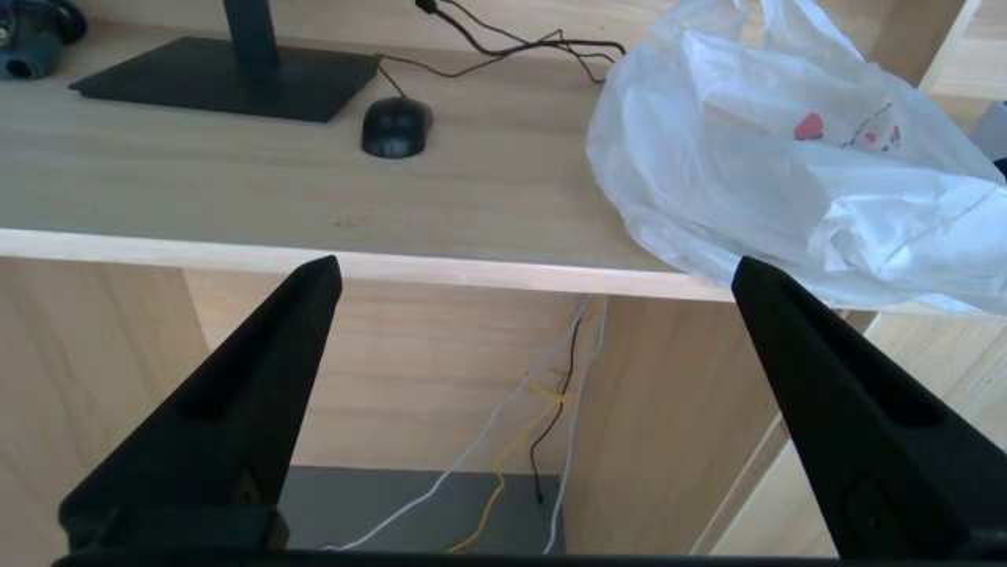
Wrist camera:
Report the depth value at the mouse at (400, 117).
16 in.

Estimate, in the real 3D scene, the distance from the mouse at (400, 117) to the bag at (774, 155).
10 in.

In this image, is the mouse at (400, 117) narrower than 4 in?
Yes.

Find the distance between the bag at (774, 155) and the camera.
10 in.

